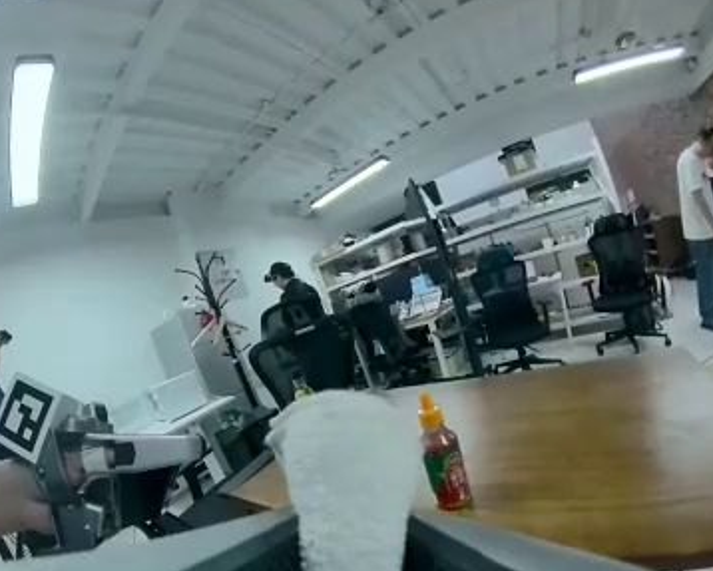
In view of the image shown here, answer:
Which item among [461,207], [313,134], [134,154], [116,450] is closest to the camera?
[116,450]

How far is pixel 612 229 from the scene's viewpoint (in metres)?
2.260

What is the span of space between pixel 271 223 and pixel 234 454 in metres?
3.045

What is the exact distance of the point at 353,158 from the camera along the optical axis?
12.865ft

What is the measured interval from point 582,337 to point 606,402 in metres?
2.934

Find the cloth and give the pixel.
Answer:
(341, 446)

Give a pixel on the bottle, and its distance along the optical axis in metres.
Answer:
[447,458], 0.336 metres

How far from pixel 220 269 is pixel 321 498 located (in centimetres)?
344.1

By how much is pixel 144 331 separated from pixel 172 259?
0.834 meters

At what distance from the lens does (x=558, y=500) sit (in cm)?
27.4

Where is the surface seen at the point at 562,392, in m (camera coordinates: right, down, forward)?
(0.450, 0.213, 0.545)

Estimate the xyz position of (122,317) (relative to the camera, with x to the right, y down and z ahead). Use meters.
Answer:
(-2.073, 0.190, 2.285)

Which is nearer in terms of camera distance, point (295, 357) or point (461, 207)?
point (295, 357)

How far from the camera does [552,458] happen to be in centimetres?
35.9

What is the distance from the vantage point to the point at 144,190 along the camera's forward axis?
276.0 cm

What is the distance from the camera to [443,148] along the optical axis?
154.39 inches

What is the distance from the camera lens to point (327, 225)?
501.4 centimetres

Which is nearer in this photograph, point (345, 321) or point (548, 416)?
point (548, 416)

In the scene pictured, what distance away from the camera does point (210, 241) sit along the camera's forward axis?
322.8 cm
